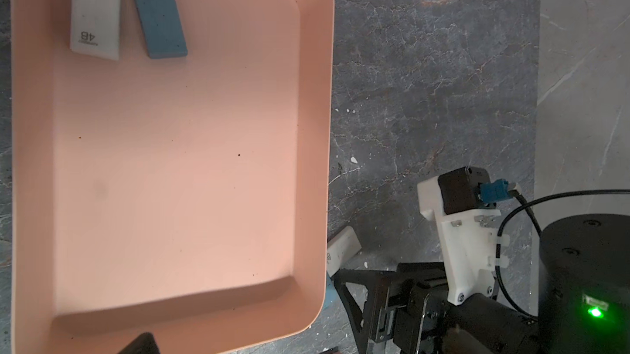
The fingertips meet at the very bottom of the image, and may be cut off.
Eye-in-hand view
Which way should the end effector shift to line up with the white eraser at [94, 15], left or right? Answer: left
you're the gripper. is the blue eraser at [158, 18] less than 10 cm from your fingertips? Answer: no
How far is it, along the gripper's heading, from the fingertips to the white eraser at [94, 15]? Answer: about 14.2 cm
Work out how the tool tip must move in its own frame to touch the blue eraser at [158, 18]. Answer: 9.5 cm to the left / 9.4 cm up / 15.7 cm forward
